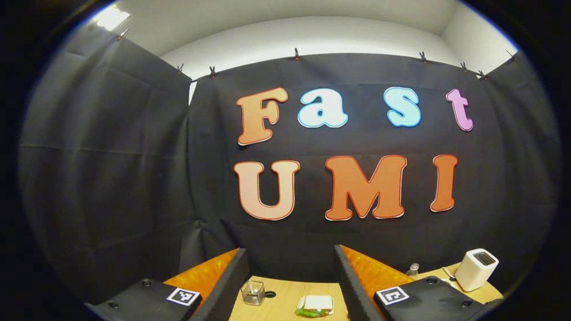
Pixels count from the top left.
Of the two, pixel x=362, y=45 and pixel x=208, y=69, the one nearest the camera is pixel x=362, y=45.
Of pixel x=319, y=192 and pixel x=185, y=57, the more remote from the camera is pixel x=185, y=57.
The estimated depth of pixel x=399, y=224 from the camera is 66.1 centimeters.
Along the camera's viewing axis, pixel x=232, y=85 is 100.4 centimeters out.
Measured in 3D, the distance from pixel x=382, y=168 to pixel x=319, y=192 is 30.7 centimeters.
